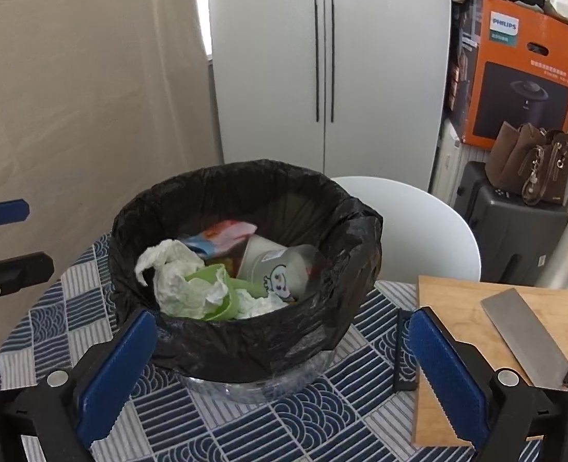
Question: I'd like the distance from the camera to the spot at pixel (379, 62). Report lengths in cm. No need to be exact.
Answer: 108

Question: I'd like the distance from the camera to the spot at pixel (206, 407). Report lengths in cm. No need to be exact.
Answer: 32

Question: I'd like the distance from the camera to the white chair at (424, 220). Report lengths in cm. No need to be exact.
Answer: 52

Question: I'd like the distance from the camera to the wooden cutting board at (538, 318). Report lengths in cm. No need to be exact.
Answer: 34

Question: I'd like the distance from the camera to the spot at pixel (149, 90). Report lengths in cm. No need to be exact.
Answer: 91

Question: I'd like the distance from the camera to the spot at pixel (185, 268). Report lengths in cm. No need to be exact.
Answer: 32

